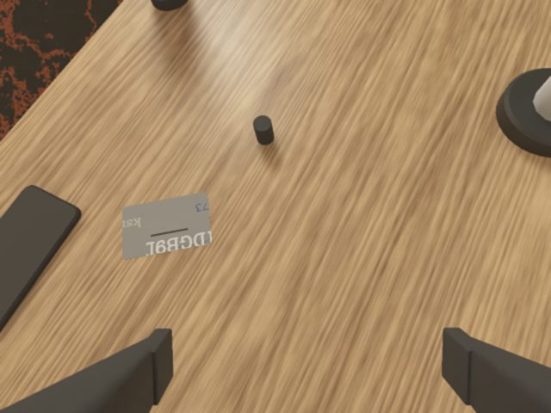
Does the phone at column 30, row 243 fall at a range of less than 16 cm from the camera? No.
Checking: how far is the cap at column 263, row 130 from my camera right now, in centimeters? 34.8
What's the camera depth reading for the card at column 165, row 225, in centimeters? 34.8
